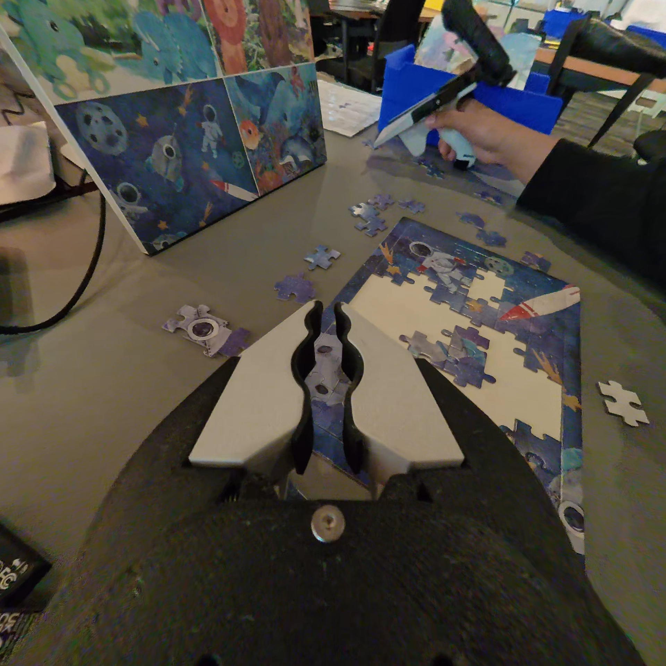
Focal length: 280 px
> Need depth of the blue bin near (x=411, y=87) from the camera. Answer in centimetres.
46.8 centimetres
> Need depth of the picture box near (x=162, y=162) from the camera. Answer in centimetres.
24.5 centimetres
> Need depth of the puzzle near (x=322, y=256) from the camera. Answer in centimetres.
29.1 centimetres
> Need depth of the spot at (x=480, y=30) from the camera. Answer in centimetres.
35.4 centimetres
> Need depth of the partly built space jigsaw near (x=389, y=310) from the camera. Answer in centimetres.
25.8 centimetres
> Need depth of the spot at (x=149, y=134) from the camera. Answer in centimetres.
23.1 centimetres
